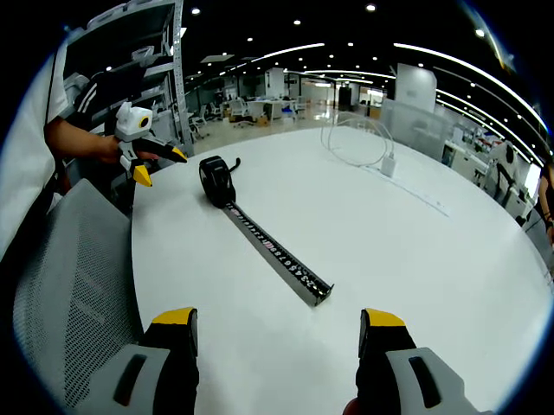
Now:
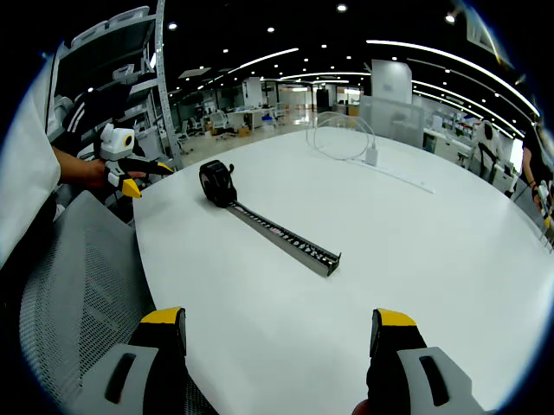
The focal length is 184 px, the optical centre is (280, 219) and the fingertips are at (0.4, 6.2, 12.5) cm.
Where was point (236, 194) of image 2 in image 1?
[235, 194]
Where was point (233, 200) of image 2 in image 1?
[231, 201]
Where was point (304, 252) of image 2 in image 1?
[294, 275]
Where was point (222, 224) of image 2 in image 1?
[217, 227]
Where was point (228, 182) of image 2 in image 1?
[226, 182]
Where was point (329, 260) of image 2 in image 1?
[319, 290]
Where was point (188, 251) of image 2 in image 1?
[176, 253]
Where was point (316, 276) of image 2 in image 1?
[303, 303]
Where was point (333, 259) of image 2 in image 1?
[324, 289]
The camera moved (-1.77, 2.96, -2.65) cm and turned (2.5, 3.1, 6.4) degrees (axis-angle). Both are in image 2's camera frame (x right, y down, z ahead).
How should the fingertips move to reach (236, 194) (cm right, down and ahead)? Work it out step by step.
Match in image 1: (235, 194)
Lens distortion: small
With the camera's turn undone = (235, 194) rotated by (-2.5, -3.1, -6.4) degrees = (222, 208)
Parallax in x = 222 - 236 = -14 px
Pixels from centre = 222 - 280 = -58 px
Depth = (focal length * move right - pixels from centre * move ahead) / parallax = (184 * (-1.77) - (-58) * (-2.65)) / (-14) = (-325.68 - 153.7) / (-14) = -479.38 / (-14) = 34.2 cm
Right of the camera: about -8.3 cm
Down from the camera: about -4.8 cm
Offset = (right, down, depth) - fingertips = (-8.3, -4.8, 34.2) - (0.4, 6.2, 12.5) = (-8.7, -11.0, 21.7) cm
Would the fingertips close on that exact spot? no
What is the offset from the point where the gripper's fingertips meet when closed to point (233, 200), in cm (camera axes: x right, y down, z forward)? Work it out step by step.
Match in image 1: (231, 201)
Lens distortion: small
With the camera's turn undone = (231, 201) rotated by (-2.5, -3.1, -6.4) degrees = (219, 215)
Parallax in y = 215 - 200 = 15 px
Pixels from centre = 215 - 219 = -4 px
Depth = (focal length * move down - pixels from centre * move ahead) / parallax = (184 * 2.96 - (-4) * (-2.65)) / 15 = (544.64 - 10.6) / 15 = 534.04 / 15 = 35.6 cm
Right of the camera: about -9.4 cm
Down from the camera: about -3.8 cm
Offset = (right, down, depth) - fingertips = (-9.4, -3.8, 35.6) - (0.4, 6.2, 12.5) = (-9.8, -10.0, 23.1) cm
Would the fingertips close on that exact spot? no
